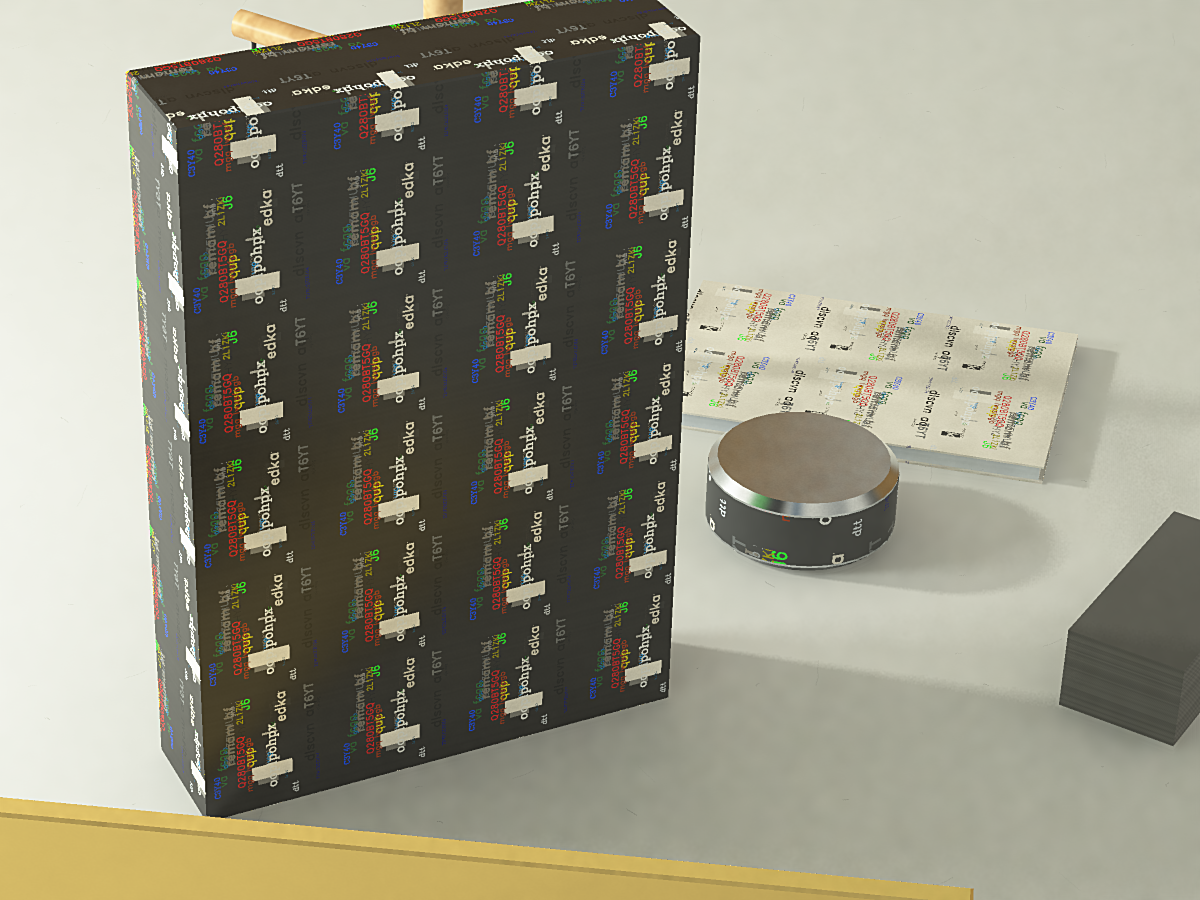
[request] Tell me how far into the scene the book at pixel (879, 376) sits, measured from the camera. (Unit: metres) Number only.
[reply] 1.56
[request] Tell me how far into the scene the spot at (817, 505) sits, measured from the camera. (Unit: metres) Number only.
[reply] 1.41
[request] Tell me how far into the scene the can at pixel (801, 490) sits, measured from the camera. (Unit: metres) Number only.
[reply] 1.42
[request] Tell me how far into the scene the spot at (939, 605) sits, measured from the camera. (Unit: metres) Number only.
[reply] 1.41
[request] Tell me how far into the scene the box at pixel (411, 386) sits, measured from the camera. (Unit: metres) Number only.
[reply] 1.21
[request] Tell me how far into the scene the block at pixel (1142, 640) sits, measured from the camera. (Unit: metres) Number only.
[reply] 1.33
